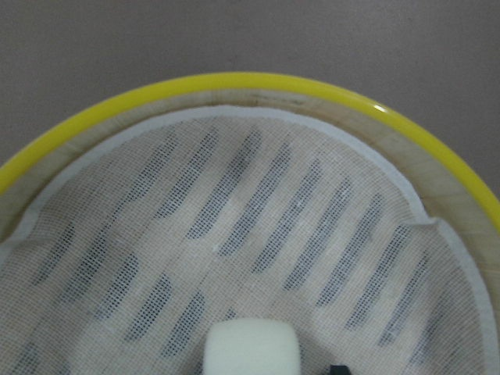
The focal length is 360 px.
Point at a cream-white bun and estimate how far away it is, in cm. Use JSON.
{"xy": [251, 348], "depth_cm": 12.6}
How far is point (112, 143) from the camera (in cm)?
14.6
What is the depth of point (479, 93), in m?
0.199
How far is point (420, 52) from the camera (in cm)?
19.8
